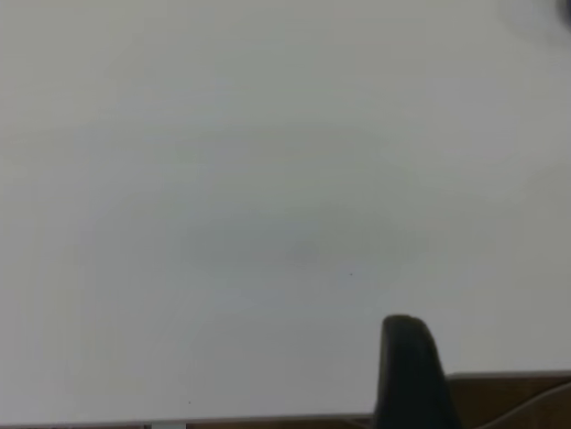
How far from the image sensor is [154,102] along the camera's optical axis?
0.558 meters

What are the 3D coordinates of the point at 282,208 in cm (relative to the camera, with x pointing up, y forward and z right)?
(0.5, 51.5, -0.3)

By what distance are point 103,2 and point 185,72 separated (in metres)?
0.108

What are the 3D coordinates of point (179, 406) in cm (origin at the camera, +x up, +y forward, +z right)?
(-12.9, 45.6, -7.1)

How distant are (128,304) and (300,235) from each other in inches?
5.30

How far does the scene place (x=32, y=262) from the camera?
0.501 m

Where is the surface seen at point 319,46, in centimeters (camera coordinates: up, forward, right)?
(14.4, 57.8, 2.9)

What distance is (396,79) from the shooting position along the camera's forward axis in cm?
56.2

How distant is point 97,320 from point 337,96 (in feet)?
0.847

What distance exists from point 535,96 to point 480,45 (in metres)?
0.065

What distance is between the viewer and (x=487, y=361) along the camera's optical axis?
46.3cm

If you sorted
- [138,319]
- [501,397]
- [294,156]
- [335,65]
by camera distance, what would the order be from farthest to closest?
[501,397], [335,65], [294,156], [138,319]

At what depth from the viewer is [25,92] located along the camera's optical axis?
565 millimetres

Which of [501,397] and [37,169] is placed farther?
[501,397]

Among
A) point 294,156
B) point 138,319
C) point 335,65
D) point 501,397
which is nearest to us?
point 138,319

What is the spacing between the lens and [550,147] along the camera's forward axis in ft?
1.742

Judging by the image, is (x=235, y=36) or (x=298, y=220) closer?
(x=298, y=220)

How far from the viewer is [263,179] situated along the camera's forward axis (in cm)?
52.6

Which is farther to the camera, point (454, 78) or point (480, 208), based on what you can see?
point (454, 78)

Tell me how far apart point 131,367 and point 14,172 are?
0.187m

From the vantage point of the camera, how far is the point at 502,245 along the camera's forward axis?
498 millimetres

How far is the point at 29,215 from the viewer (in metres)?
0.518

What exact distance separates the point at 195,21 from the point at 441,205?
268 millimetres
